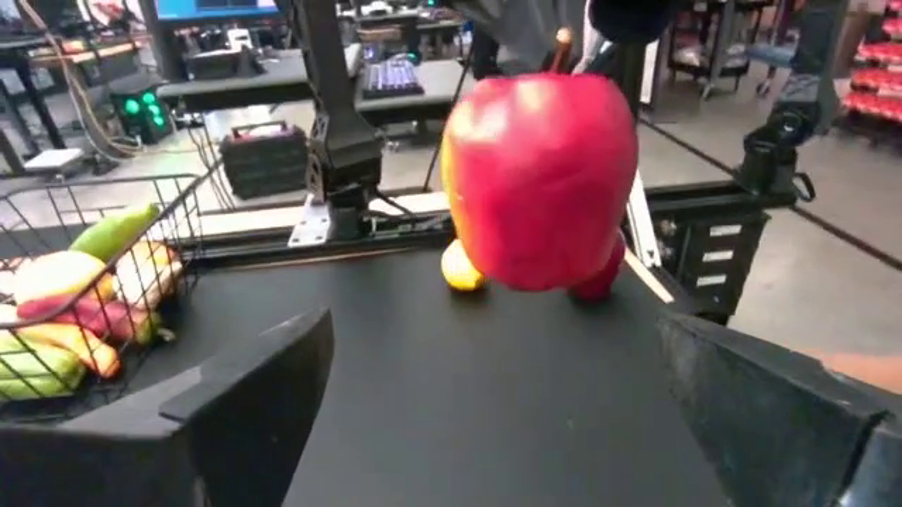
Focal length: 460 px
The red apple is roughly 6.9 centimeters across.
